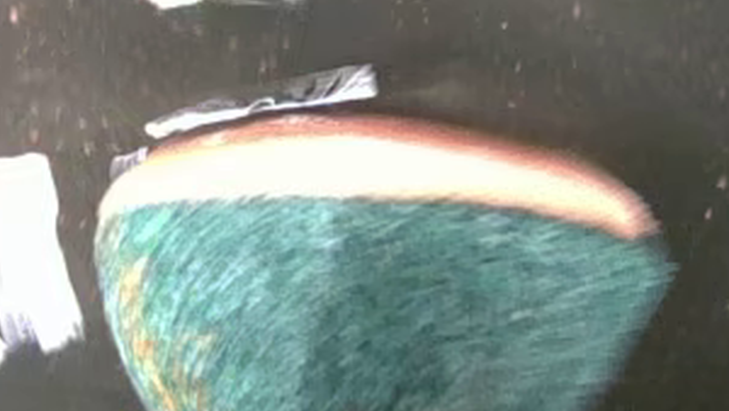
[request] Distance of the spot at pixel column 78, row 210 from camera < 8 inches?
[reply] yes
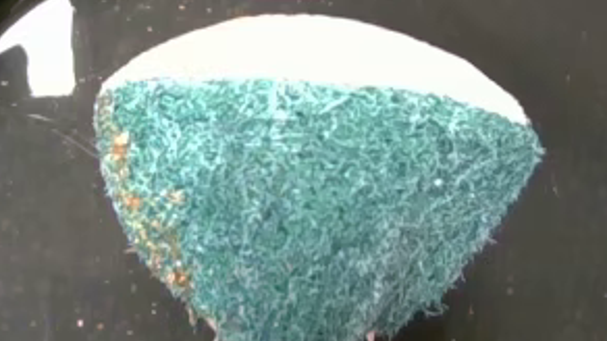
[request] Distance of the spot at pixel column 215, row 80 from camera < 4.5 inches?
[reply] yes
